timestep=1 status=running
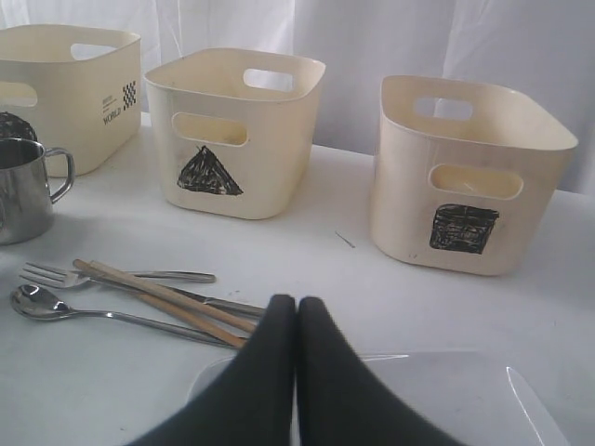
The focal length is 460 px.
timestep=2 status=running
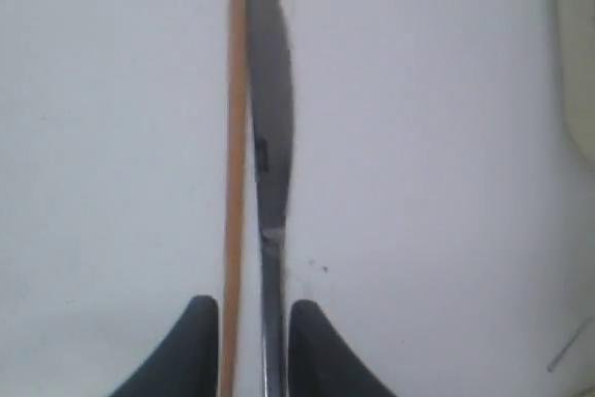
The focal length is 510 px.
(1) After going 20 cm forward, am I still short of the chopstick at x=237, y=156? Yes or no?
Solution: No.
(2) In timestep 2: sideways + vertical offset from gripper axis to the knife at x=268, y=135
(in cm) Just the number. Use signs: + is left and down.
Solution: (-0.5, -3.4)
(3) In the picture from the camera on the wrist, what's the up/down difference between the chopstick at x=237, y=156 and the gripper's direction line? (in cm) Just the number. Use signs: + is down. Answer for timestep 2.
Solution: -2.6
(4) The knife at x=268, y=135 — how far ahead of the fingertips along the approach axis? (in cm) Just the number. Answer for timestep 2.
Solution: 10.7
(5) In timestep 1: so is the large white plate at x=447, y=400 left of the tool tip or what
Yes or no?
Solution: No.
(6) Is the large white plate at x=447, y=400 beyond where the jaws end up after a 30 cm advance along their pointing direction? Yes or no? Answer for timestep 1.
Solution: No.
